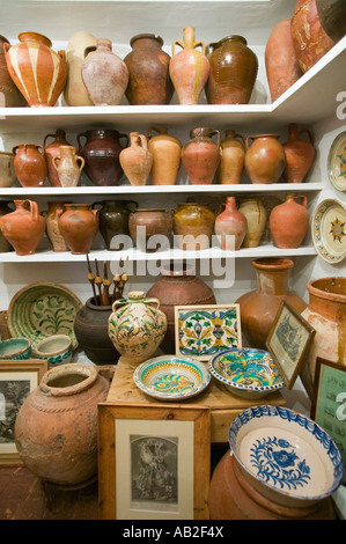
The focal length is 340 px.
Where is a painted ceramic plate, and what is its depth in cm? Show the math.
Location: (171, 377)
Edge pixels: (133, 377), (210, 377)
Apparent size = 210 - 133 = 77 px
True size ≈ 35.0 cm
Depth = focal length · true size / apparent size = 340 · 35.0 / 77 = 154.5 cm
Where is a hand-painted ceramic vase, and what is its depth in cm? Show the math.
Location: (189, 68)
Edge pixels: (189, 104), (190, 27)
Apparent size = √((190 - 189)² + (104 - 27)²) = 77 px
True size ≈ 38.9 cm
Depth = focal length · true size / apparent size = 340 · 38.9 / 77 = 171.8 cm
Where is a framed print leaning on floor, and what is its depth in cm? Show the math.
Location: (153, 462)
Edge pixels: (146, 404), (160, 519)
Apparent size = √((160 - 146)² + (519 - 404)²) = 116 px
True size ≈ 44.7 cm
Depth = focal length · true size / apparent size = 340 · 44.7 / 116 = 131.0 cm
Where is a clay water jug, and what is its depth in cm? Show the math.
Location: (281, 59)
Edge pixels: (274, 101), (281, 21)
Apparent size = √((281 - 274)² + (101 - 21)²) = 80 px
True size ≈ 39.7 cm
Depth = focal length · true size / apparent size = 340 · 39.7 / 80 = 168.7 cm
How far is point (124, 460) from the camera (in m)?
1.312
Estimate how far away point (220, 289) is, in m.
2.211
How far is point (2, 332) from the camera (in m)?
2.080
